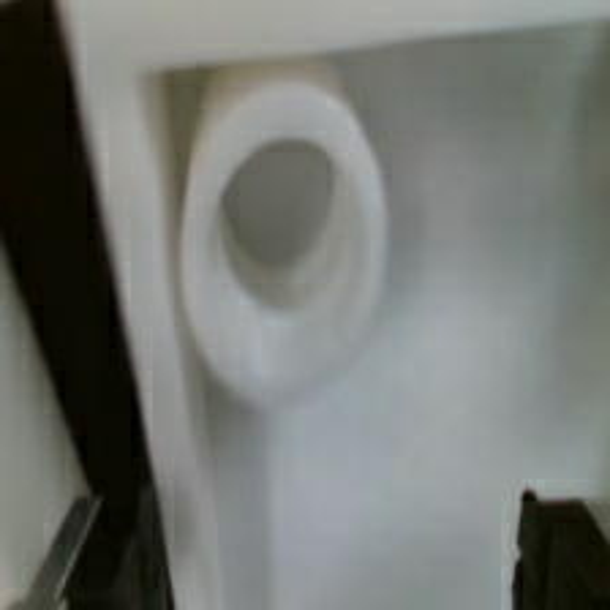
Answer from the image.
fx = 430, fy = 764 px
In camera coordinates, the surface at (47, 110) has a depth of eight centimetres.
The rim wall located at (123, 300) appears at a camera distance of ten centimetres.
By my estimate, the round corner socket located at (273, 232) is ten centimetres from the camera.
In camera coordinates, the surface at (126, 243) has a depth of nine centimetres.
